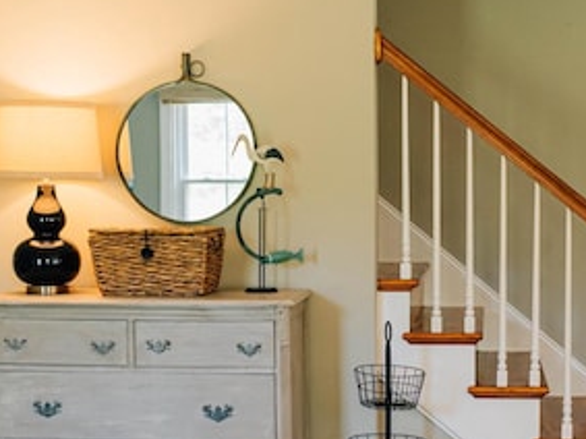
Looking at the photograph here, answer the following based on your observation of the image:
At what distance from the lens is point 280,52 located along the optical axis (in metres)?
4.28

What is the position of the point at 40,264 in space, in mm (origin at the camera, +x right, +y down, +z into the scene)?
(-895, 159, 4174)

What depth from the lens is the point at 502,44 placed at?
5266mm

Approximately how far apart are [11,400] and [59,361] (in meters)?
0.22

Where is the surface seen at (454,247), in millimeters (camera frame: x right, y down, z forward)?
(733, 127, 5290)

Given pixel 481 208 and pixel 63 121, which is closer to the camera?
pixel 63 121

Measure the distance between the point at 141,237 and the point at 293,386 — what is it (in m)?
0.73

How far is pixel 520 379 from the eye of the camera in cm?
440

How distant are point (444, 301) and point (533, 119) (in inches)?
35.9

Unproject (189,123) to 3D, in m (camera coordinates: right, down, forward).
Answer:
(-0.38, -0.35, 4.33)

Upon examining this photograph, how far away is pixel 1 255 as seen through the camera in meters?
4.44

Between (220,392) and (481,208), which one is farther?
(481,208)

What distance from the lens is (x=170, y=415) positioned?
391cm

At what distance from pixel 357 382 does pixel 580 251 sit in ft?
5.01

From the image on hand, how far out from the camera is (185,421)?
12.8ft

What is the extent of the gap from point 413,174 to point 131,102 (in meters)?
1.51

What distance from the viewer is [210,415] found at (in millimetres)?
3883

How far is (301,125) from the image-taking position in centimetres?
429

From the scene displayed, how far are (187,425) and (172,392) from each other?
121mm

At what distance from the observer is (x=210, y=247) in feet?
13.3

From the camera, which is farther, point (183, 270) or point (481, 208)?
point (481, 208)
